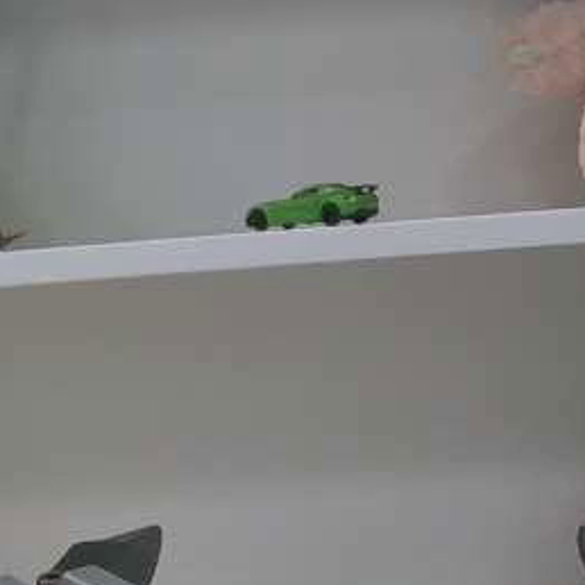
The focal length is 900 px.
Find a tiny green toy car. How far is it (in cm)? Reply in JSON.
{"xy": [329, 202], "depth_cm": 50.8}
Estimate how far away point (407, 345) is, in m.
0.71
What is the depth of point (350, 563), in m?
0.74
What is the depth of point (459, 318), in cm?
71.2
